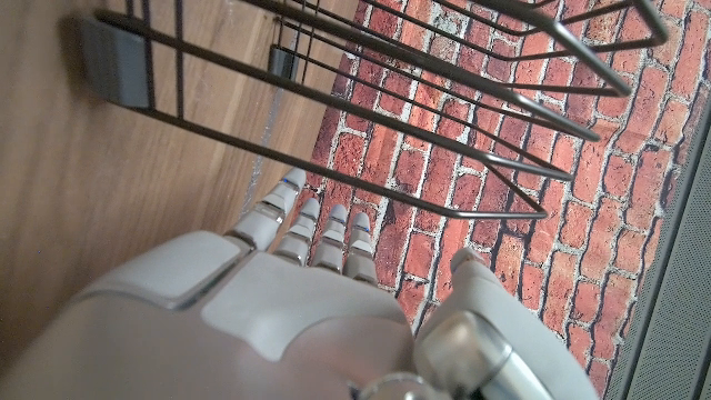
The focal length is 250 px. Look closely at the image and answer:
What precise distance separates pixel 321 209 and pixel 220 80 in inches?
14.69

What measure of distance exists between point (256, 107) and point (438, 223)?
436 millimetres

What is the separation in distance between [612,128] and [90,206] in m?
0.847

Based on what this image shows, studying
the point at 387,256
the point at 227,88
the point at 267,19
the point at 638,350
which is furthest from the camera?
the point at 638,350

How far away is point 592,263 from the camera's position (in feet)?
1.881

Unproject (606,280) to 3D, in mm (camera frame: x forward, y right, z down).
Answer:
(574, 572, 154)

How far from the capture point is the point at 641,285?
573mm

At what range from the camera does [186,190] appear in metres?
0.169

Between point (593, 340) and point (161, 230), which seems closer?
point (161, 230)

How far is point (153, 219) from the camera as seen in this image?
0.489ft

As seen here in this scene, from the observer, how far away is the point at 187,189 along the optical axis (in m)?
0.170

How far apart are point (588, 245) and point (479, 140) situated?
34.1 cm

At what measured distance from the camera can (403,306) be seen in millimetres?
536

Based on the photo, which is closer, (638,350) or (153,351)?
(153,351)

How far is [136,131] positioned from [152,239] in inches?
2.54

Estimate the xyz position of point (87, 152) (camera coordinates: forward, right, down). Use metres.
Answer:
(0.102, -0.113, -0.021)

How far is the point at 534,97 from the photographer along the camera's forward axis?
558 mm

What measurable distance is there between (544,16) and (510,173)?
0.571 m

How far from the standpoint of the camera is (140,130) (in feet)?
0.402

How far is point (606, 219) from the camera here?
22.53 inches

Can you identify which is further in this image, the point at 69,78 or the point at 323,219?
the point at 323,219

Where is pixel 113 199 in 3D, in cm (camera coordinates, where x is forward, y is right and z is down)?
(12.0, -12.0, -0.4)

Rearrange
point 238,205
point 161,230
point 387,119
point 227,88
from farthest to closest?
point 238,205
point 227,88
point 161,230
point 387,119
